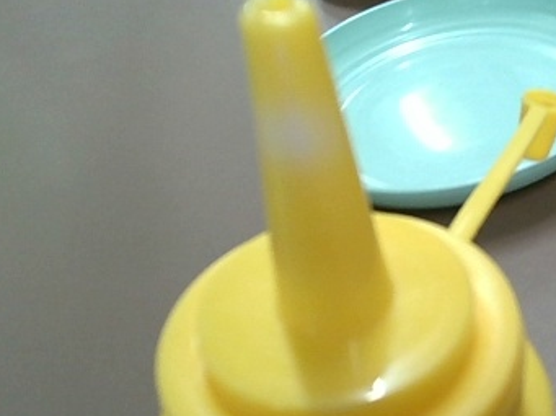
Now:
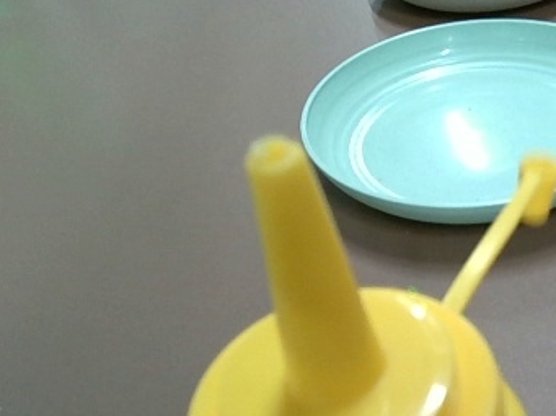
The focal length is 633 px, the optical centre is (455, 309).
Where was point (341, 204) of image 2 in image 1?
hidden
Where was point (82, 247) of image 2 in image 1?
[55, 291]
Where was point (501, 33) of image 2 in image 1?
[460, 0]
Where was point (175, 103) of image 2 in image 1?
[126, 124]
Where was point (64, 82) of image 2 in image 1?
[2, 118]
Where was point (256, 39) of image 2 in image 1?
[201, 44]
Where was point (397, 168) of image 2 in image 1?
[377, 157]
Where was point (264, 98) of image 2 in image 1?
[221, 104]
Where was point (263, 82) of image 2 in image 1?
[216, 88]
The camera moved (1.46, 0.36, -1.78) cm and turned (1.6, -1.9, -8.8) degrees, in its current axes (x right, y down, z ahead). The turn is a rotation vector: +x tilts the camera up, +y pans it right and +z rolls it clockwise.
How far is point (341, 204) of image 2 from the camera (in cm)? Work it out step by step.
Same point in image 1: hidden, so can't triangulate
Depth by eye ≈ 34.3 cm
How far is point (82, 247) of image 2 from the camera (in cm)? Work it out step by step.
Same point in image 1: (55, 291)
Lens distortion: small
Without the rotation = (55, 291) rotated by (-1.6, 1.9, 8.8) degrees = (90, 251)
Disparity in x = 90 − 82 = 8 px, too small to triangulate
Depth by eye ≈ 34.0 cm
